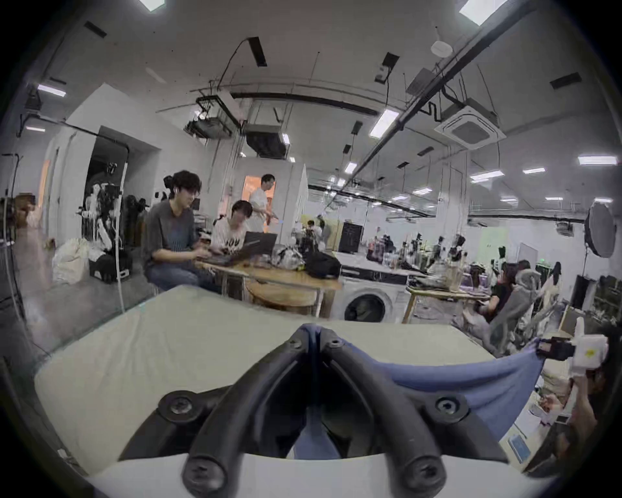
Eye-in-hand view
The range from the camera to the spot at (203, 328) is 2 ft.
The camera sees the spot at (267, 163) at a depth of 19 ft.
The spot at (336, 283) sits 4 ft from the camera.
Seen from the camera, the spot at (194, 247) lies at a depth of 4 ft.
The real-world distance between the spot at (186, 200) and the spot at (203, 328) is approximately 3 ft.
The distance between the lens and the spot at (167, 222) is 3 ft.
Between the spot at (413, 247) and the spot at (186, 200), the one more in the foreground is the spot at (186, 200).
